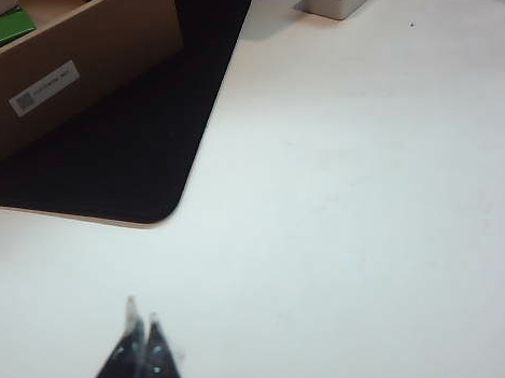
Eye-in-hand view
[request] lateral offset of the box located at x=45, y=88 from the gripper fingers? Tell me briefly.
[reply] Maybe 77 mm to the left.
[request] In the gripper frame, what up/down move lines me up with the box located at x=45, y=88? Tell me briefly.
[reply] Shift 39 mm down.
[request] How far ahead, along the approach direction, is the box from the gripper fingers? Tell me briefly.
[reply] Around 187 mm to go.
